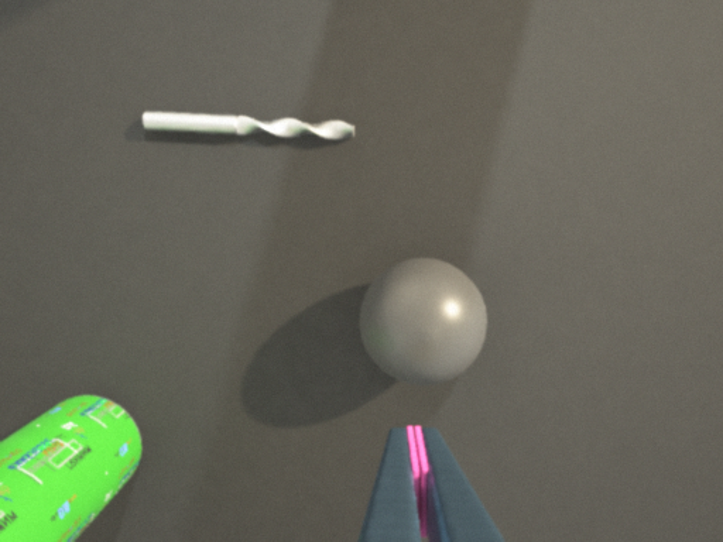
Prompt: aligned with the ball within 0.01 m? Write 1 for yes and 0 for no.
Response: 0

Prompt: From the wrist camera view, how far is the can from the fingertips?
Response: The fingertips are 0.158 m from the can.

Prompt: displacement to the drill bit, fingertip origin, gripper axes
Response: Move 0.074 m left, 0.104 m up and 0.120 m forward.

